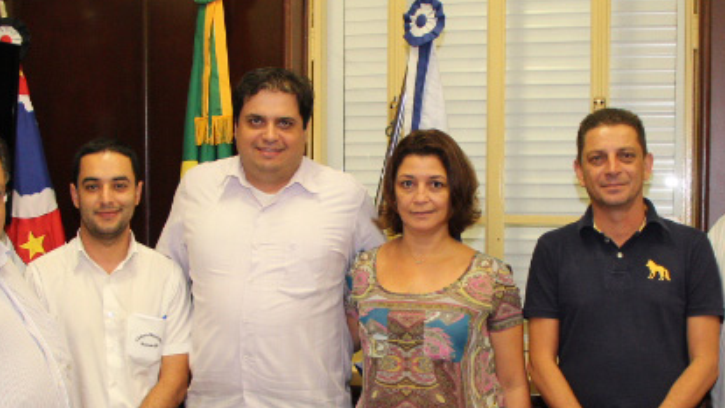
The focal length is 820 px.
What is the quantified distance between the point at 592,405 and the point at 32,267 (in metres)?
1.47

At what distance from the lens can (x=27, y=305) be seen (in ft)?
6.08

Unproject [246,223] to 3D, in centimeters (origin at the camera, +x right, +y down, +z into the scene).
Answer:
(-30, 5, 212)

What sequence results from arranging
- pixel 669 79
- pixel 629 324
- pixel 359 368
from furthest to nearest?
pixel 669 79, pixel 359 368, pixel 629 324

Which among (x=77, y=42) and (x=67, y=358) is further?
(x=77, y=42)

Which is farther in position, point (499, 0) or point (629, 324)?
point (499, 0)

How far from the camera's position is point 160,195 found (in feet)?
10.9

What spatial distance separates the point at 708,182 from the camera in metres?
2.80

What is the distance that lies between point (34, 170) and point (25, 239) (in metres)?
0.27

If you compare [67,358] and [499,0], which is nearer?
[67,358]

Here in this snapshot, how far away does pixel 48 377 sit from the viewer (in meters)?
1.81

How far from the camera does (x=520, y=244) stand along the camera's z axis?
3268mm

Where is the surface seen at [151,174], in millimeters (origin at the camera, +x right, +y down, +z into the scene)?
(-843, -116, 3319)

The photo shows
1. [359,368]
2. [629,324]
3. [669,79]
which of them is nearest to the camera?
[629,324]

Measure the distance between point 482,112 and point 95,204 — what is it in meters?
1.68

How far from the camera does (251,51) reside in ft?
10.4

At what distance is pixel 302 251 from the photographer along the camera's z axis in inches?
81.3

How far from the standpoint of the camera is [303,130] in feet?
7.17

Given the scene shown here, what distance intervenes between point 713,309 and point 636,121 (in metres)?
0.47

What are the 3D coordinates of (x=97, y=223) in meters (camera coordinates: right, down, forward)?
(-0.68, 0.05, 2.13)

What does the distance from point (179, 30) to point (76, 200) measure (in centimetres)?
125

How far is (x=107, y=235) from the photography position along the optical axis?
2.14m

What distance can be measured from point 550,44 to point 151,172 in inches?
65.7
